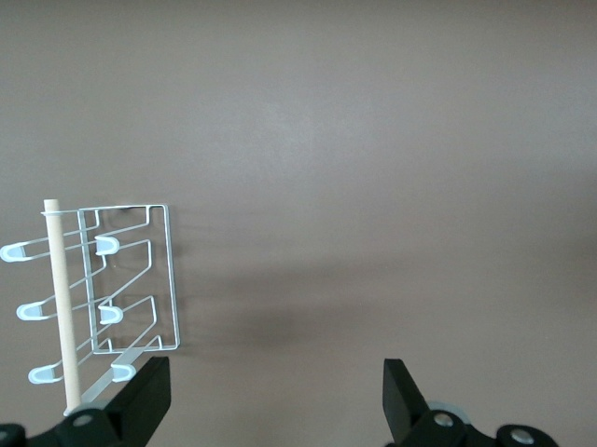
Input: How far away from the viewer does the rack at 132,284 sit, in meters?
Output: 0.564 meters.
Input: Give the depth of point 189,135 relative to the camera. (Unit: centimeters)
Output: 53.6 centimeters.
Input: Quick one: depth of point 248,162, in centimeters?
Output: 54.3 centimeters.
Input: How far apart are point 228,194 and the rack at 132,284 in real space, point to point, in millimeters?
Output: 208 millimeters.
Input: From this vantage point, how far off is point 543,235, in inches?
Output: 22.4 inches.
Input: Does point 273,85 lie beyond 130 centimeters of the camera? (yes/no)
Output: No.
